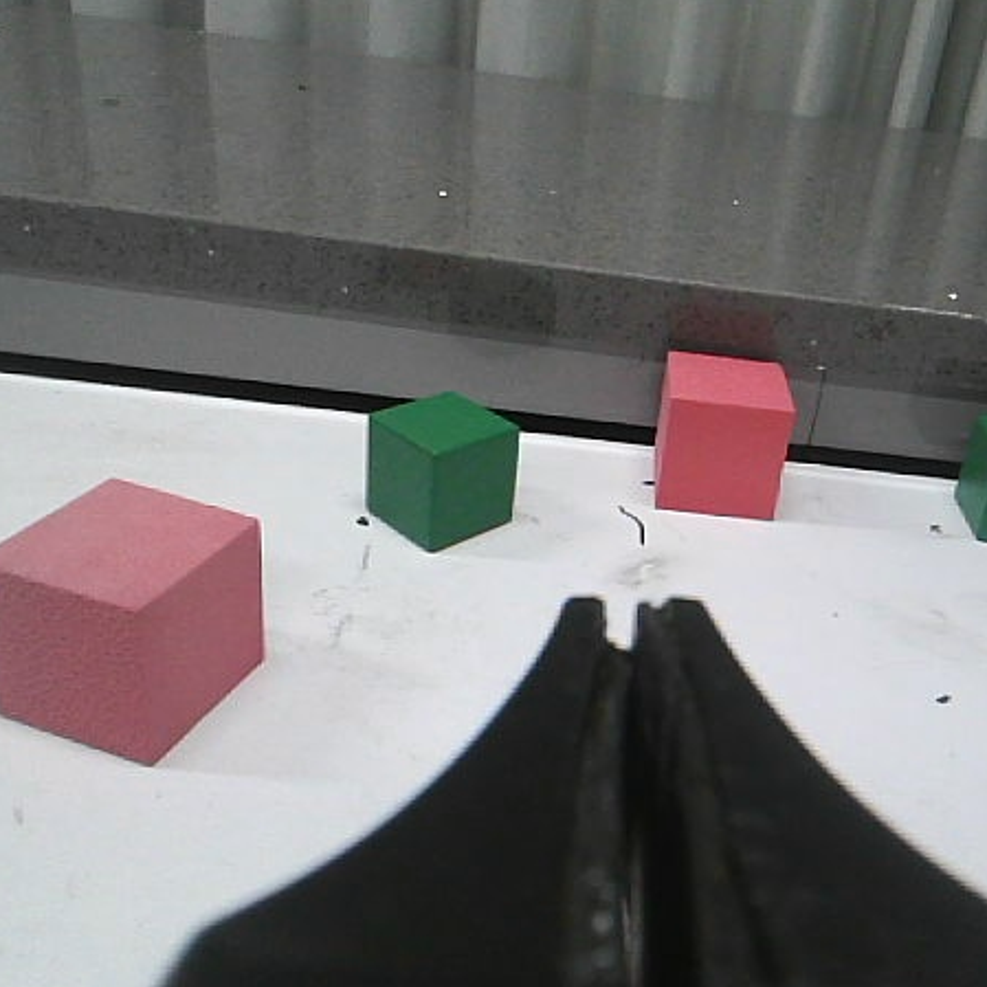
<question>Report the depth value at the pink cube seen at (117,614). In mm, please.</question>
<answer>About 315 mm</answer>
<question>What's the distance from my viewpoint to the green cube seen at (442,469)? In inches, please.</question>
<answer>About 17.8 in</answer>
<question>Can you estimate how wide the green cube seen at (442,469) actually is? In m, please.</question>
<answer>About 0.065 m</answer>
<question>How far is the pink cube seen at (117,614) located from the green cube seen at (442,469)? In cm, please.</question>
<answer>About 15.7 cm</answer>
